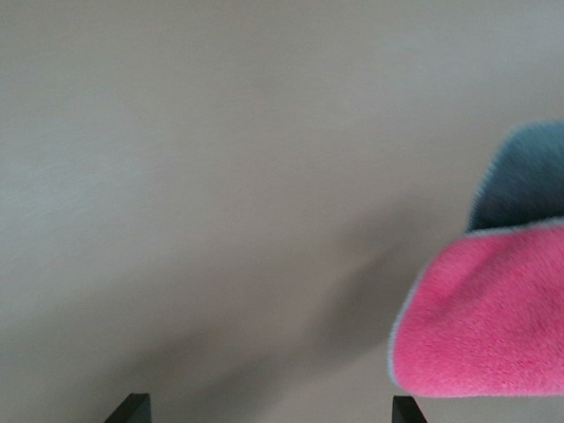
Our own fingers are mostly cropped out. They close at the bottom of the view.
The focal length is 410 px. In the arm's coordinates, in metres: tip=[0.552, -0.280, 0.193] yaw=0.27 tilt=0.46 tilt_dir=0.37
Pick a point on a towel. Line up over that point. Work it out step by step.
Towel: pixel (528, 309)
Where the gripper would land: (183, 319)
Offset right in the image ≈ 0.141 m
Offset up in the image ≈ 0.026 m
Image right, in the arm's axes = (cos(yaw), sin(yaw)) = (cos(0.27), sin(0.27)) = (0.964, 0.267)
Image up, in the arm's axes = (-sin(yaw), cos(yaw)) = (-0.267, 0.964)
Move = offset right · image right + offset up · image up = 0.141 · (0.964, 0.267) + 0.026 · (-0.267, 0.964) = (0.129, 0.063) m
Goal = tip + move = (0.552, -0.280) + (0.129, 0.063) = (0.681, -0.217) m
Length of the move = √(0.129² + 0.063²) = 0.144 m
Lined up already (within 0.02 m)? 0.144 ≥ 0.02, so no
